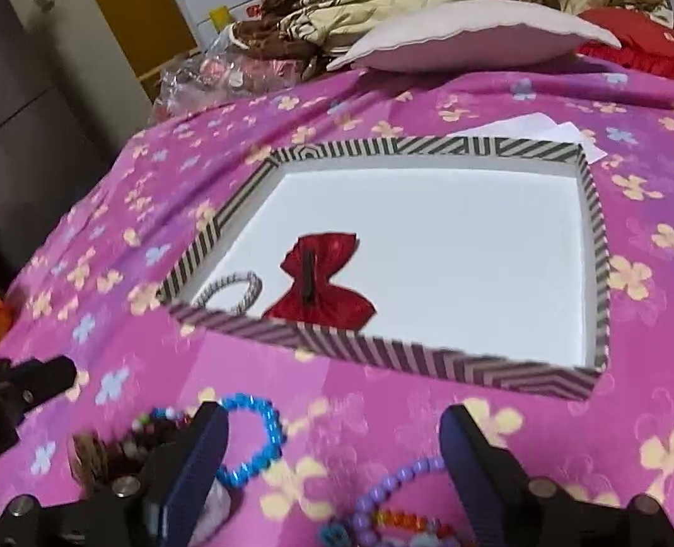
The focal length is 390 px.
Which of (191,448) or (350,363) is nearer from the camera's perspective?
(191,448)

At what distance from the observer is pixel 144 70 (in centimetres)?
124.7

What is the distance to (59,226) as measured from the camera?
0.695 m

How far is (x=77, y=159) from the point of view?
124.3 centimetres

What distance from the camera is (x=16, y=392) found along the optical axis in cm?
12.0

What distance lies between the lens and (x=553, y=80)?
41.7cm

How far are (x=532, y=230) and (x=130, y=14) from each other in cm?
154.8

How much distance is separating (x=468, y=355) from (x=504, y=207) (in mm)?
171

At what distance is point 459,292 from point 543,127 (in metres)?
0.268

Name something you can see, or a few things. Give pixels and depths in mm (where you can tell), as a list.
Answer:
- silver bracelet (231, 288)
- purple bead bracelet (398, 515)
- blue bead bracelet (253, 440)
- red cushion (657, 46)
- red bow hair clip (321, 282): 286 mm
- white pillow (468, 36): 438 mm

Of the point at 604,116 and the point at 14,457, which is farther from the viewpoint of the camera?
the point at 604,116

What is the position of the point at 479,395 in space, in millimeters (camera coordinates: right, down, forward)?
(82, 69, 203)

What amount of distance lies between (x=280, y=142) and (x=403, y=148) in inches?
9.37

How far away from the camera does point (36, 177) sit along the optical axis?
1.076 m

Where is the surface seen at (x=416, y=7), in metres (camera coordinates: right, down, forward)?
(0.182, -0.613, 0.718)

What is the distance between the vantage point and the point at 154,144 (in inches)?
29.21

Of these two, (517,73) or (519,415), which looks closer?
(519,415)

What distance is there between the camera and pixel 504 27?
41.2 centimetres
